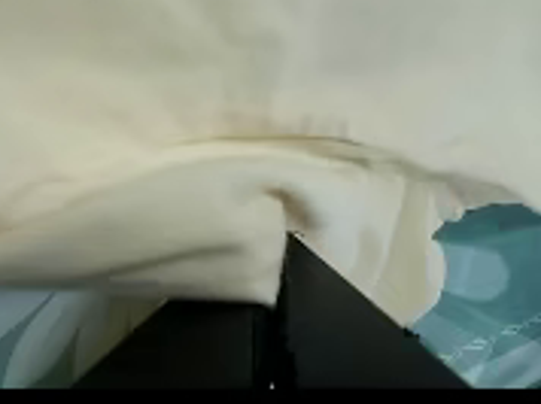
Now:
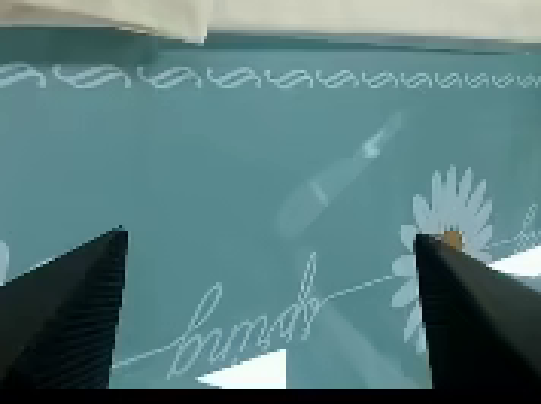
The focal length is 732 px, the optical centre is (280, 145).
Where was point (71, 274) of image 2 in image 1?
on the gripper
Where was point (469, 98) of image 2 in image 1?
out of view
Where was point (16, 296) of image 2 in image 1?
on the gripper
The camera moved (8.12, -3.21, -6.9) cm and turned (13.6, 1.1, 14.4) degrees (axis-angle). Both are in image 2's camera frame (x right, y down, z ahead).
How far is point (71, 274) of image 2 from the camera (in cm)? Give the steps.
Same point in image 1: it moves with the camera, so can't triangulate
Estimated depth ≈ 10.0 cm
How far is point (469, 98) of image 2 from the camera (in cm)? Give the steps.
Same point in image 1: out of view, so can't triangulate
Estimated depth ≈ 46.1 cm
